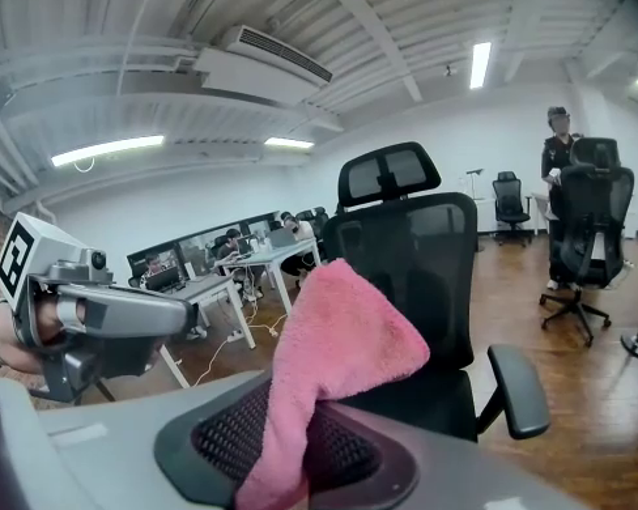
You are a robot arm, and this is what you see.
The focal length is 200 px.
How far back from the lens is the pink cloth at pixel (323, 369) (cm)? 8.8 cm
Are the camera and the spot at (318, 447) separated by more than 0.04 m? yes
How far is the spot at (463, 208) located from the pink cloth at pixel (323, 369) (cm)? 56.9 cm
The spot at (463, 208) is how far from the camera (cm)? 47.2 cm
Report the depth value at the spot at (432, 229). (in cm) 51.1 cm
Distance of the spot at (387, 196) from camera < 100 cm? yes
